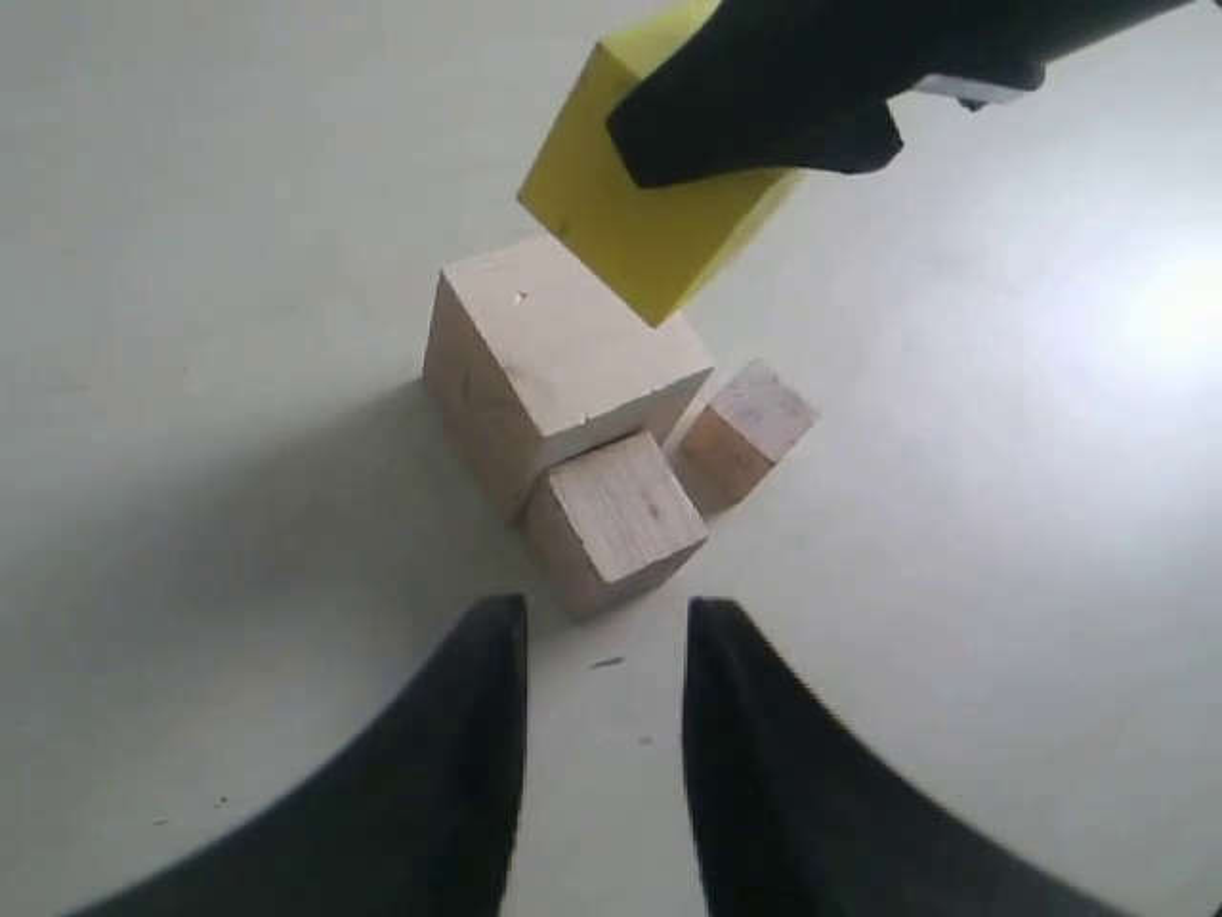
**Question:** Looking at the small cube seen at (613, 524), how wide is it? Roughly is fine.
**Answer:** 6 centimetres

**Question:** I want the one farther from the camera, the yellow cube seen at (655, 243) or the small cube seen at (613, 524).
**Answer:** the small cube

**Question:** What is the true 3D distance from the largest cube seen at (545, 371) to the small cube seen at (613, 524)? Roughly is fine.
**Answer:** 6 centimetres

